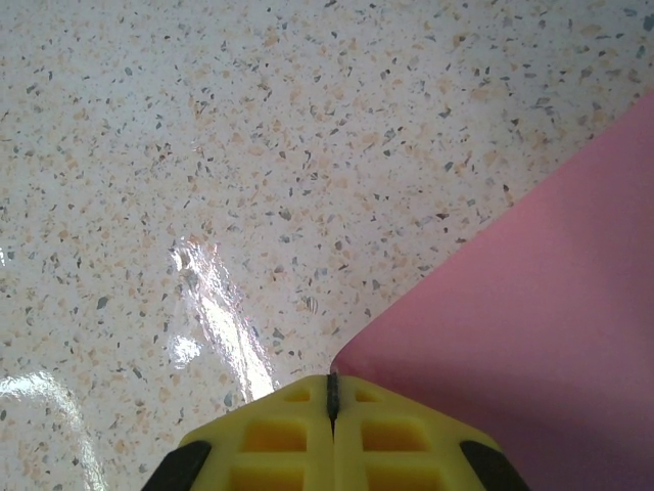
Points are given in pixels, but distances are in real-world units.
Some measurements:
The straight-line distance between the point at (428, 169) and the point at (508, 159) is 2.3 cm.
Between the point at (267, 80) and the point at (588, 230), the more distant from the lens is the point at (267, 80).
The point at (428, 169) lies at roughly 12.1 cm from the camera.
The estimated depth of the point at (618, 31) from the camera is 11.5 cm.
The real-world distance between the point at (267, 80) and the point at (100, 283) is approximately 9.3 cm.
